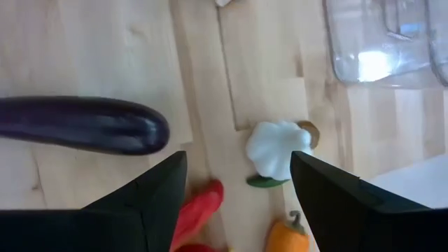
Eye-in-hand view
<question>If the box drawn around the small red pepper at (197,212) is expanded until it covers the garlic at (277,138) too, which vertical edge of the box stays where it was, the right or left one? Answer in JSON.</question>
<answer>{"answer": "left"}</answer>
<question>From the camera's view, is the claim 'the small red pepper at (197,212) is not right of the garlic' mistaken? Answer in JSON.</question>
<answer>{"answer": "no"}</answer>
